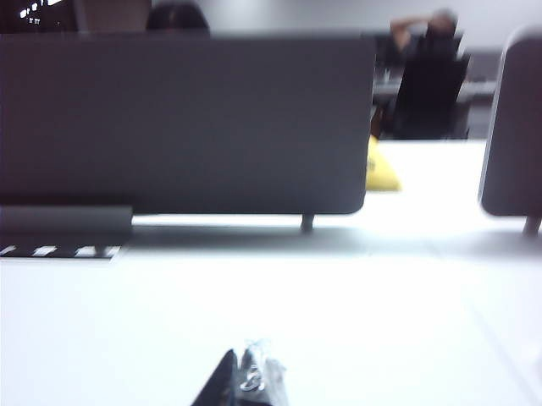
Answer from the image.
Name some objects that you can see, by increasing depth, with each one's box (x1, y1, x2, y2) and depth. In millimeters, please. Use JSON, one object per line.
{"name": "dark gray desk divider", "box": [0, 34, 374, 230], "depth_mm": 637}
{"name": "dark gray desk divider", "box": [480, 26, 542, 235], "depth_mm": 652}
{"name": "yellow bag", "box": [366, 135, 401, 191], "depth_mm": 967}

